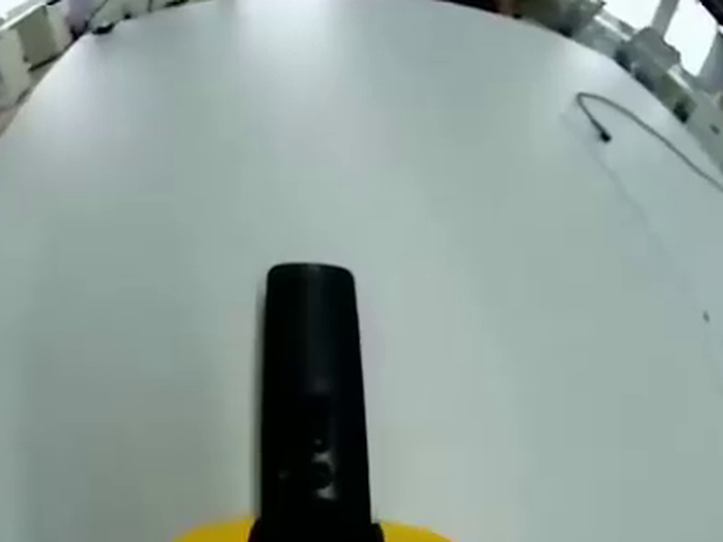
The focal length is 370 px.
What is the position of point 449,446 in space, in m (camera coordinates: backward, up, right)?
(-0.133, -0.068, 0.037)

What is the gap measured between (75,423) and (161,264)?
8.7cm

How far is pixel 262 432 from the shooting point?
120 millimetres

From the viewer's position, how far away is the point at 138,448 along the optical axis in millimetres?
114

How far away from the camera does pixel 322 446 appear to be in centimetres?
11.0

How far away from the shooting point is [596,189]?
0.840 feet

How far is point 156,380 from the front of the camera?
0.131 meters

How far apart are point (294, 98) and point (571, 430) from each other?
0.278 meters

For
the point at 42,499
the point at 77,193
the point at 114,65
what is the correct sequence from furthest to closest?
the point at 114,65
the point at 77,193
the point at 42,499

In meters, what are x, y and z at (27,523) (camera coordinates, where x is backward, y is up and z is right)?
(-0.081, -0.104, -0.146)

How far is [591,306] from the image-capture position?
0.185m

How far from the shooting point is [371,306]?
0.538ft

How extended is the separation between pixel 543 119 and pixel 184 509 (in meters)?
0.397

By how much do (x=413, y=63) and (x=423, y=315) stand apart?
0.283m

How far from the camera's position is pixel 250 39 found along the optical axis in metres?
0.340

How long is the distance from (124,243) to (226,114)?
0.418 feet

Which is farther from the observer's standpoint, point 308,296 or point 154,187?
point 154,187

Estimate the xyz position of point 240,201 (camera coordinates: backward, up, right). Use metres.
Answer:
(-0.191, 0.039, -0.064)

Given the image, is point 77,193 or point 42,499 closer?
point 42,499

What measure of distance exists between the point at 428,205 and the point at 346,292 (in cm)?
8.5

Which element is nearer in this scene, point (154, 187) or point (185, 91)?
point (154, 187)

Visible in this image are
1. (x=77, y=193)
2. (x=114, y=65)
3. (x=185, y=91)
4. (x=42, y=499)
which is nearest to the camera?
(x=42, y=499)

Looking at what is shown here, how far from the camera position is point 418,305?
0.168m
